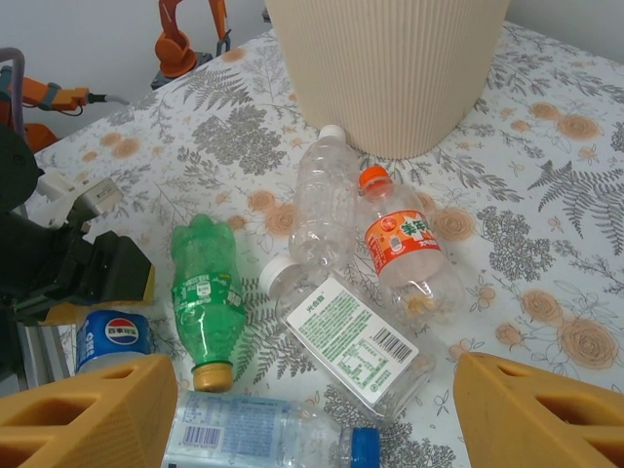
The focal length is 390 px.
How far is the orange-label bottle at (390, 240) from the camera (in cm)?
32.8
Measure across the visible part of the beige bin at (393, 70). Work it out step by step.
True span ≈ 21.5 cm
Opposite edges: (292, 79), (485, 79)
Span in the image = 485 - 292 = 193 px
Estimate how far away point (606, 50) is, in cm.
51.7
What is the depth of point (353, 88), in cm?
38.0
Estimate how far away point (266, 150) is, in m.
0.488
